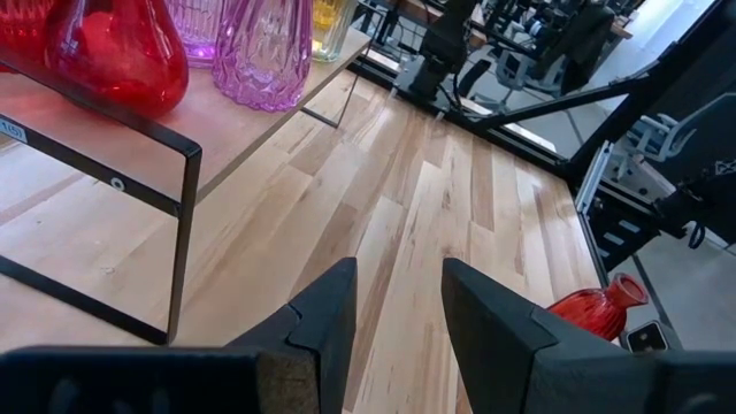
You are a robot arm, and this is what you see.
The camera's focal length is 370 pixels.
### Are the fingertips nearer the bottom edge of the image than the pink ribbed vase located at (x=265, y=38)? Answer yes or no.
Yes.

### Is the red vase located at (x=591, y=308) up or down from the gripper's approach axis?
You'd move down.

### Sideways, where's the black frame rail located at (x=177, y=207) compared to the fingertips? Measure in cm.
About 10.9cm to the left.

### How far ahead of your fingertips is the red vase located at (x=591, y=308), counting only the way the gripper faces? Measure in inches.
The red vase located at (x=591, y=308): 9.5in.

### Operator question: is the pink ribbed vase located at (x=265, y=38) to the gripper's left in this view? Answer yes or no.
yes

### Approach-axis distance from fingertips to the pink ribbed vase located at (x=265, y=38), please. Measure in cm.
Roughly 18.2cm ahead of the tips.

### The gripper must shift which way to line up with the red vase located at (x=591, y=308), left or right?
For the red vase located at (x=591, y=308), it's right.

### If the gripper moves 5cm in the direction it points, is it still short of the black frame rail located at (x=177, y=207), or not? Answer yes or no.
yes

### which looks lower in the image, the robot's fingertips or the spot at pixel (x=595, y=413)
In the image, the spot at pixel (x=595, y=413) appears lower than the robot's fingertips.

